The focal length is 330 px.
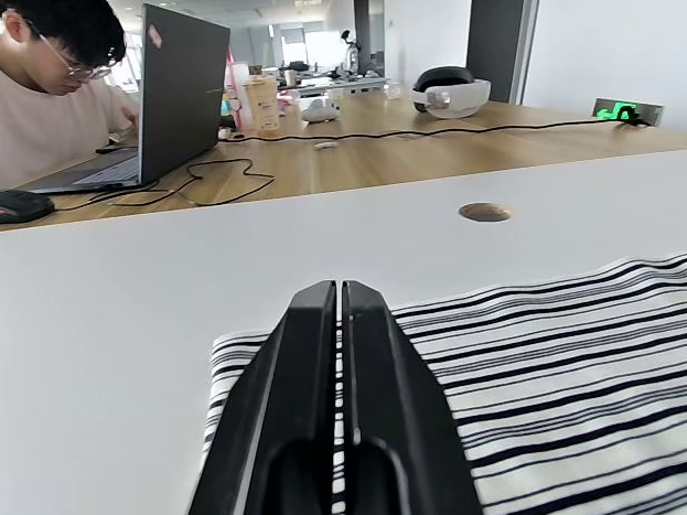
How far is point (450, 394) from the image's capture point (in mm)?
163

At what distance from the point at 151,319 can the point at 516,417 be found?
241mm

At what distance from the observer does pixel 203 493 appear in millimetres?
47

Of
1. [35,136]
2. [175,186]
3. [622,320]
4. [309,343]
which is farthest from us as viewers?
[35,136]

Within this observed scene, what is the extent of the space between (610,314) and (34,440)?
12.94 inches

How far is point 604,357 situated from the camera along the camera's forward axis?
175 millimetres

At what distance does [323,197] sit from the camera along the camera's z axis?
44.0cm

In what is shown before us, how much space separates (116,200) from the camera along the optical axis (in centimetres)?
51.6

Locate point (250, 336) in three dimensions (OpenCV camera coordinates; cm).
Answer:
(-6.0, 5.2, 21.6)

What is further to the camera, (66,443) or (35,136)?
(35,136)

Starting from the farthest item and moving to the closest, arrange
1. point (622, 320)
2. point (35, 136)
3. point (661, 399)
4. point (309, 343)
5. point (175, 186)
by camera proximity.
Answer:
point (35, 136), point (175, 186), point (622, 320), point (661, 399), point (309, 343)

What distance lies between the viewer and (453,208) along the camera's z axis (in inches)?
14.64

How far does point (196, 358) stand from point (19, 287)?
0.229m

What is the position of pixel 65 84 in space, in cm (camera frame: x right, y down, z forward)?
(-55.0, -34.2, 68.1)

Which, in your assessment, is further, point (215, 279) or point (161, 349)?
point (215, 279)

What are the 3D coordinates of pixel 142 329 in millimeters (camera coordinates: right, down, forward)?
(-141, 51, 236)

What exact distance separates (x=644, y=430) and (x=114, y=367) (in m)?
0.280

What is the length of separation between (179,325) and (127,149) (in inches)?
30.88

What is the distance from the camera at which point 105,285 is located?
293 mm

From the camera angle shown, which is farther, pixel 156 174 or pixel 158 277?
pixel 156 174

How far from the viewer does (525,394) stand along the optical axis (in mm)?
160

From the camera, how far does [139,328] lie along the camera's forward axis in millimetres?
236

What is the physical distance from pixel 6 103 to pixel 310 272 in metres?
0.823
